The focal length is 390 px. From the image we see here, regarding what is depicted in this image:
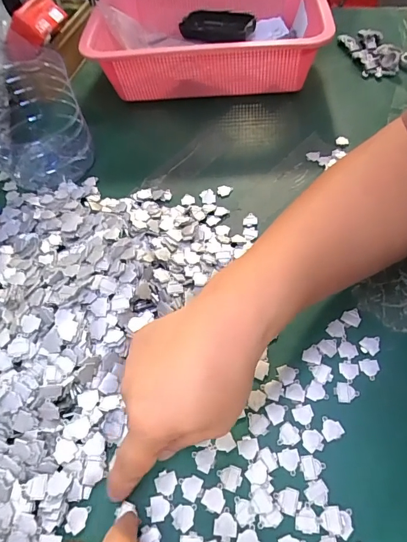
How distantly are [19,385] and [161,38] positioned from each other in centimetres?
52.2

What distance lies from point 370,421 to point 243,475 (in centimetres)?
9.3

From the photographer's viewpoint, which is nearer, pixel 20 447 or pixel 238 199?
pixel 20 447

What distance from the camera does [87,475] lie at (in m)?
0.27

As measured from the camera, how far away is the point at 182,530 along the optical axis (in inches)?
9.63

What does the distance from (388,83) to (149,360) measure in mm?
489

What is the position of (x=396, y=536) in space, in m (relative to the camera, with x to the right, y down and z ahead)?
(0.113, 0.155, 0.231)

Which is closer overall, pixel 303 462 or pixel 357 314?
pixel 303 462

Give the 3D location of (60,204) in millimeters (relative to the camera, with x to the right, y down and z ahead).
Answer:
(-146, -69, 404)

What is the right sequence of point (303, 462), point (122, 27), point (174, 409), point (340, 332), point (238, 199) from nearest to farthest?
point (174, 409)
point (303, 462)
point (340, 332)
point (238, 199)
point (122, 27)

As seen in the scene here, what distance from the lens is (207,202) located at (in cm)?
40.2

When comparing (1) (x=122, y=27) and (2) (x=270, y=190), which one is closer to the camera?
(2) (x=270, y=190)

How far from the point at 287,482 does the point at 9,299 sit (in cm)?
24.3

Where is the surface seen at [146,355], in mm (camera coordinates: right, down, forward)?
(-33, 49, 231)

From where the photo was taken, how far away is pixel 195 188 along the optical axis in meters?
0.41

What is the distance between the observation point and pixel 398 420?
26.5cm

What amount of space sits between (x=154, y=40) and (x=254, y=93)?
18.5 cm

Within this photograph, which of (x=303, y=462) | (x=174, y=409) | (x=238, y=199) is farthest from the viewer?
(x=238, y=199)

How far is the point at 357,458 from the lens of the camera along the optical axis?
256 mm

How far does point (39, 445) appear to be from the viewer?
0.26m

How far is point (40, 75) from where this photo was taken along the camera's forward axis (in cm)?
41.7

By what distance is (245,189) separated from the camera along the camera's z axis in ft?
1.34

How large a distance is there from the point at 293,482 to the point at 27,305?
0.741 ft
